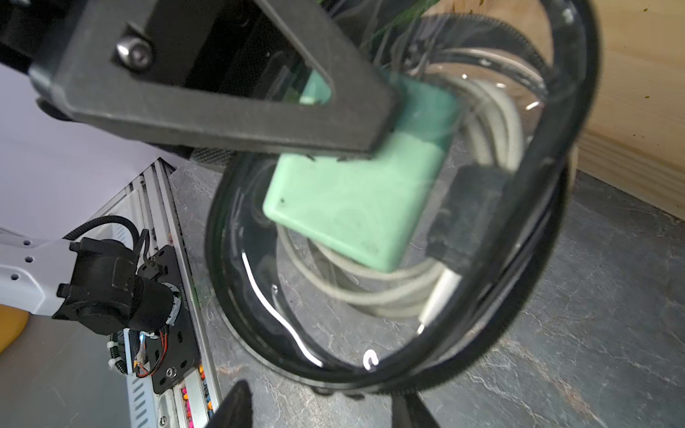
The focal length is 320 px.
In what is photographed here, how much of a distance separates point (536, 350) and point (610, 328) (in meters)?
0.06

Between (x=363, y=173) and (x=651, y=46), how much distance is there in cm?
43.8

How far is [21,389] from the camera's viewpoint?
48.6cm

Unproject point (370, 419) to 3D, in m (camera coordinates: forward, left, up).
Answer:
(0.299, -0.025, -0.180)

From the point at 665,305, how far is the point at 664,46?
0.25 m

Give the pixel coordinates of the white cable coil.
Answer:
(383, 295)

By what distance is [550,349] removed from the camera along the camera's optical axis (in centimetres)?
27.8

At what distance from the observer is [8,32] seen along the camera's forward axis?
2.58 inches

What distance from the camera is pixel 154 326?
406 mm

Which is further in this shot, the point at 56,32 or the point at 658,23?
the point at 658,23

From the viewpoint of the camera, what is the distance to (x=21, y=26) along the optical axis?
6.7cm

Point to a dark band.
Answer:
(470,209)

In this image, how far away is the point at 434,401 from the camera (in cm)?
28.9

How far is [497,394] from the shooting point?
27.7cm

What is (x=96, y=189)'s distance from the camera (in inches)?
24.36

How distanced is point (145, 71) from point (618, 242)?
364 mm

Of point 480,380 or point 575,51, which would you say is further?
point 480,380

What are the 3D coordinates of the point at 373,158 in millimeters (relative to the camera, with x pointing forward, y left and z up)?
(81, -7, 13)

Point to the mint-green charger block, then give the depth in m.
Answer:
(352,204), 0.082 m

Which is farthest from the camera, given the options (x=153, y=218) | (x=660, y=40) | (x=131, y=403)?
(x=153, y=218)
